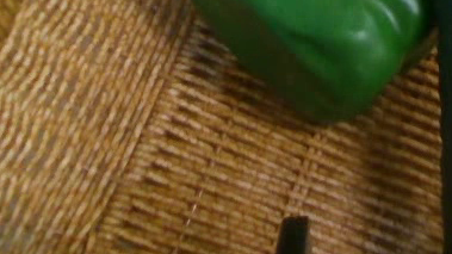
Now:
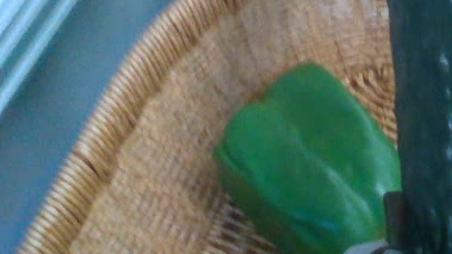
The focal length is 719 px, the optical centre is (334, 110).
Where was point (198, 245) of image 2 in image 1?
[162, 81]
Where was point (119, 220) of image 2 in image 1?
[55, 43]
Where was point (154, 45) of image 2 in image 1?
out of view
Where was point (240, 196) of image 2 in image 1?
[217, 11]
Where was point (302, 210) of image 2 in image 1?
[305, 23]
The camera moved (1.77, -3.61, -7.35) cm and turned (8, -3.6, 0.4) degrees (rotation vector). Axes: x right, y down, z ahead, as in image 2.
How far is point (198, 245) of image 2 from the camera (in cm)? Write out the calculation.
Same point in image 1: (162, 81)
Lens distortion: small
Corrected for the turn = (162, 81) rotated by (-8, 3.6, -0.4) degrees = (209, 182)
Disparity in y = 182 - 245 = -63 px
Pixels from centre = 182 - 110 = 72 px
Depth = (focal length * move down - pixels from centre * move ahead) / disparity = (719 * (-3.61) - 72 * (-7.35)) / (-63) = (-2595.59 - (-529.2)) / (-63) = -2066.39 / (-63) = 32.8 cm
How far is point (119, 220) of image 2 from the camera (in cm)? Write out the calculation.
Same point in image 1: (55, 43)
Lens distortion: small
Corrected for the turn = (55, 43) rotated by (-8, 3.6, -0.4) degrees = (107, 146)
Disparity in y = 146 - 220 = -74 px
Pixels from centre = 146 - 110 = 36 px
Depth = (focal length * move down - pixels from centre * move ahead) / disparity = (719 * (-3.61) - 36 * (-7.35)) / (-74) = (-2595.59 - (-264.6)) / (-74) = -2330.99 / (-74) = 31.5 cm
